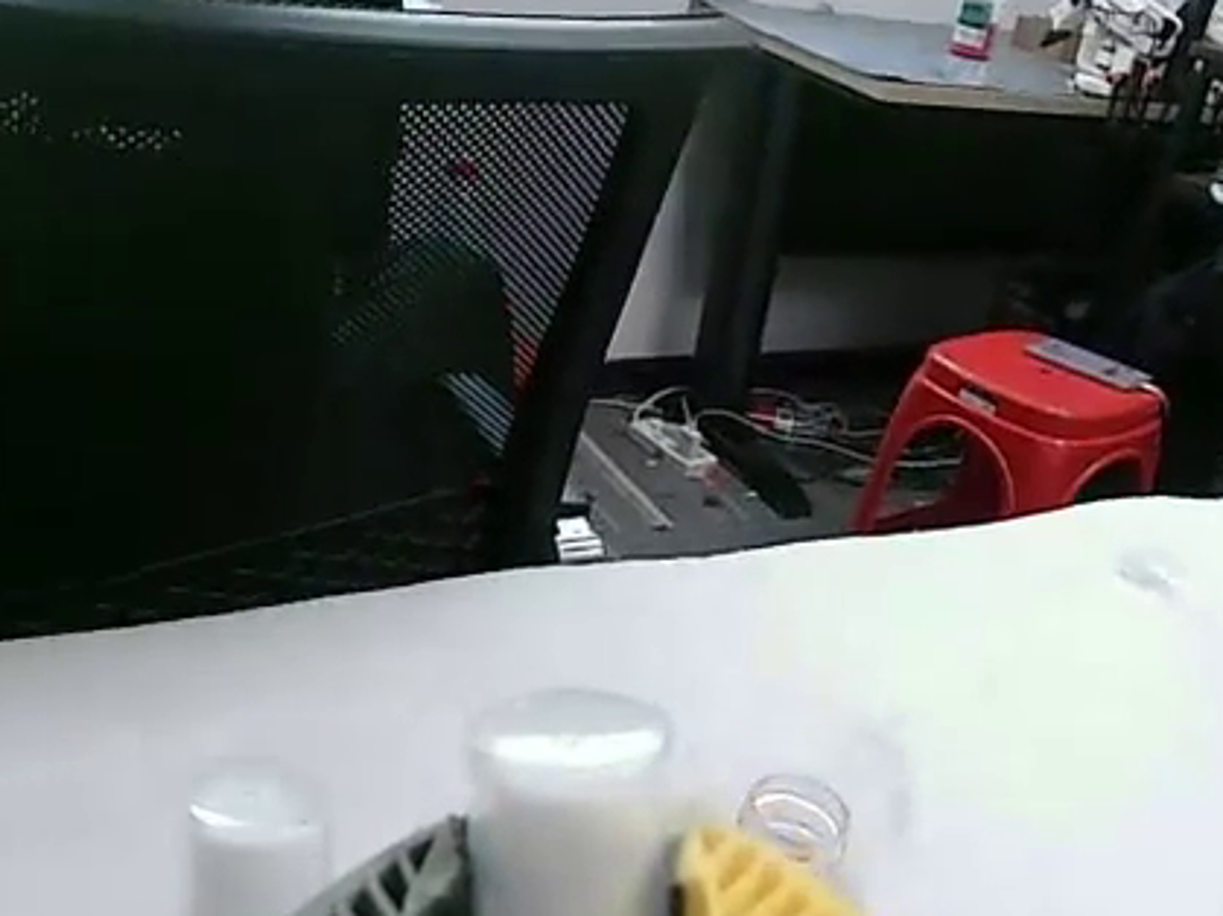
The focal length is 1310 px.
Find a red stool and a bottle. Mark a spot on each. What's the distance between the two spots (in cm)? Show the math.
Red stool: pixel (1052, 433), depth ≈ 169.8 cm
Bottle: pixel (979, 4), depth ≈ 206.7 cm
Gap across the image ≈ 71.3 cm
Depth gap = 206.7 - 169.8 = 36.9 cm
Total distance = √(gap across the image² + depth gap²) = √(71.3² + 36.9²) = 80.3 cm
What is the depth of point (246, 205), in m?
0.58
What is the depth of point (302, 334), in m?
0.65
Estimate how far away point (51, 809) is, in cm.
45.4
